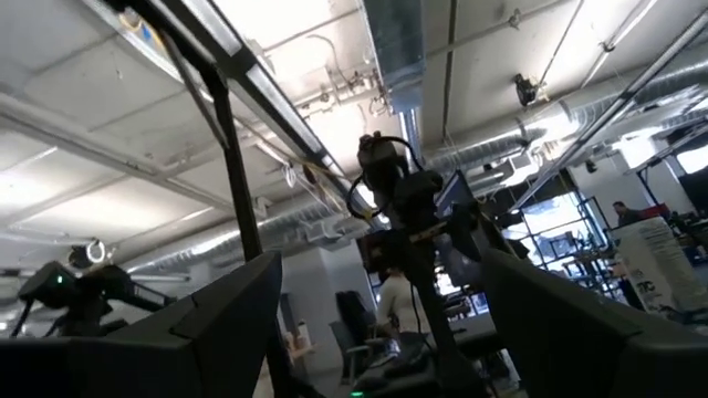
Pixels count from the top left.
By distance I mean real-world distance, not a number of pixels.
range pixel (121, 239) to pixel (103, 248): 0.26 m.
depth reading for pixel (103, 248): 4.55 m.
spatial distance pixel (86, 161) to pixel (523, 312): 3.80 m.
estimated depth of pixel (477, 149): 4.68 m.
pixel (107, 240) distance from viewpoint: 4.47 m.
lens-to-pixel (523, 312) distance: 0.08 m.
